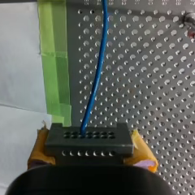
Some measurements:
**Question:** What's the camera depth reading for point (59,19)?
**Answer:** That's 0.416m.

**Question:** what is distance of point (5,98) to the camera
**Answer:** 0.503m from the camera.

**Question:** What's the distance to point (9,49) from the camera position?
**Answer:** It's 0.457m away.

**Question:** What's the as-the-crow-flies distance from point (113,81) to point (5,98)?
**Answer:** Roughly 0.232m in a straight line.

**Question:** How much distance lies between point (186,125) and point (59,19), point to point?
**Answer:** I'd say 0.289m.

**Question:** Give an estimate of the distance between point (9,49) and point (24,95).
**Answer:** I'd say 0.092m.

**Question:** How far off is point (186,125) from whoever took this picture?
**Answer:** 0.446m or so.

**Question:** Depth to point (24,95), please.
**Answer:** Somewhere near 0.487m.

